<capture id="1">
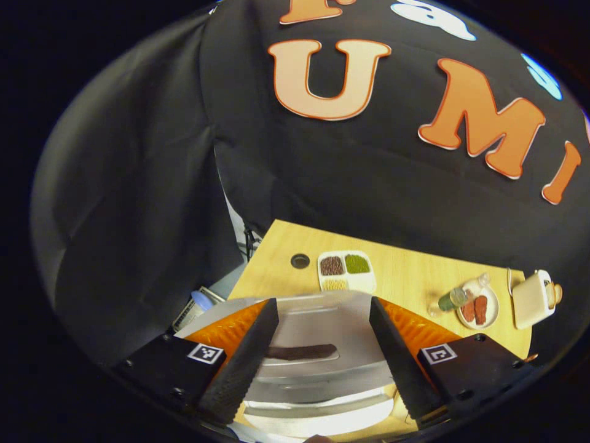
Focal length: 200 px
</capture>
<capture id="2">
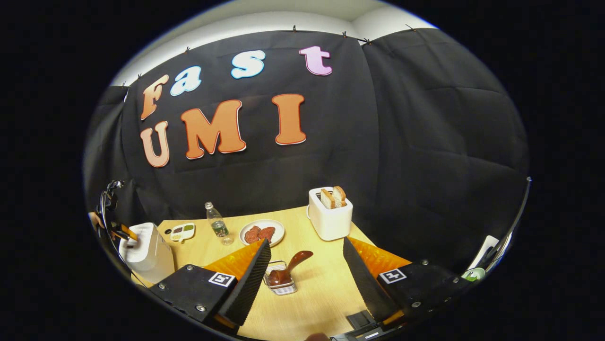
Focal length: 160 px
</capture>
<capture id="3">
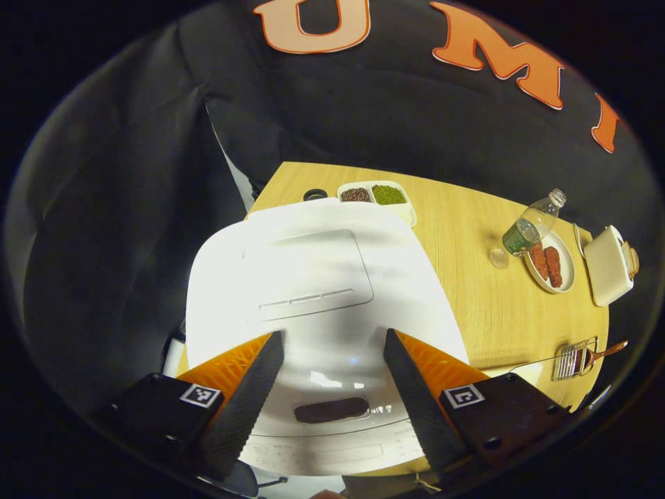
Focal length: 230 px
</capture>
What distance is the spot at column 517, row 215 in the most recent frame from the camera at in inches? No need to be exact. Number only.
18
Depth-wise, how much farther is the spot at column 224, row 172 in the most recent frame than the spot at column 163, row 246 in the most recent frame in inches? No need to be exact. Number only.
9
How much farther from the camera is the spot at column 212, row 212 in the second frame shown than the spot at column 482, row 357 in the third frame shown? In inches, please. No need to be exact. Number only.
8
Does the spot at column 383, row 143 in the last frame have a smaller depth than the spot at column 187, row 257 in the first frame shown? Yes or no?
Yes.
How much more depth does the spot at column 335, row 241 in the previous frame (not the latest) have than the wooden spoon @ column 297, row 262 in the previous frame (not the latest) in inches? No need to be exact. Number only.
9
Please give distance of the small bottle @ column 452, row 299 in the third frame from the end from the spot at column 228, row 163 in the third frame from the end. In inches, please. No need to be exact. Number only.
39
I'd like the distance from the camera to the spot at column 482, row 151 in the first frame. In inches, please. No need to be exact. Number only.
12
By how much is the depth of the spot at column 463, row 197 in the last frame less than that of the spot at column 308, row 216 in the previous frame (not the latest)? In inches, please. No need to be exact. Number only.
8
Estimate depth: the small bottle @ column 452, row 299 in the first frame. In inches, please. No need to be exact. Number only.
12
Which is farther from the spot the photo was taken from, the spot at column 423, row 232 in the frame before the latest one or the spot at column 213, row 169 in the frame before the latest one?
spot at column 213, row 169 in the frame before the latest one
